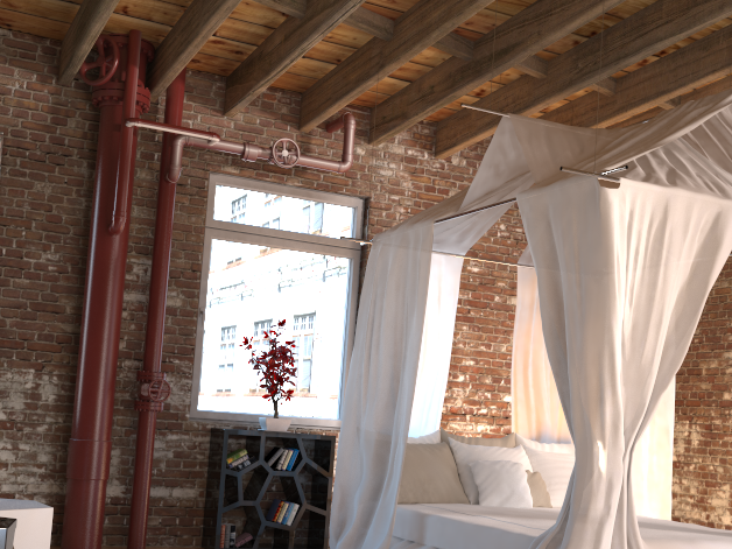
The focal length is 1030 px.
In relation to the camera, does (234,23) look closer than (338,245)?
Yes

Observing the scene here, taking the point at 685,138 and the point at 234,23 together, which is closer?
the point at 685,138

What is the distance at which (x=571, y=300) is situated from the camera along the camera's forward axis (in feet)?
15.2

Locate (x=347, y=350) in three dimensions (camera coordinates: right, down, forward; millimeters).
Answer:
(-137, 583, 7856)

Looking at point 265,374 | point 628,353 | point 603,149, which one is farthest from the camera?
point 265,374

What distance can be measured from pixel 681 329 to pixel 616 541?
1.01m

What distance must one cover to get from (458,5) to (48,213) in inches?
120

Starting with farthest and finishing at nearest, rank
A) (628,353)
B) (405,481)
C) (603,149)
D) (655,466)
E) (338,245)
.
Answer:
(338,245) → (655,466) → (405,481) → (603,149) → (628,353)

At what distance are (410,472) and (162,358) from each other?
2.07m

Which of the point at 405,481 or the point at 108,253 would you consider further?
the point at 108,253

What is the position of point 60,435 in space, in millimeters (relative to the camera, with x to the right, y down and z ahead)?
(-2036, 1072, 6772)

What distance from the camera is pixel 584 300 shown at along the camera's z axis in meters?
4.54

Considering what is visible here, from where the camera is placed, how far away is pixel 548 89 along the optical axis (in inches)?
275

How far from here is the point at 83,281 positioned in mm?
6948

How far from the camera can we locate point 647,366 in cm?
453

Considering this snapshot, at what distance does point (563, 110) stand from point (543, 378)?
2.12m

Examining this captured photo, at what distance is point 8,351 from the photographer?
263 inches

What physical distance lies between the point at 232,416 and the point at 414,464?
1776 millimetres

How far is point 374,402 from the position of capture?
607 cm

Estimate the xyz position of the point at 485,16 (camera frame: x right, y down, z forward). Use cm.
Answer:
(72, -156, 641)

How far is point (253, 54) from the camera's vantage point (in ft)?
23.2

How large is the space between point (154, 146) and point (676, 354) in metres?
4.11

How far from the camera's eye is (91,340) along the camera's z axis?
6.65m
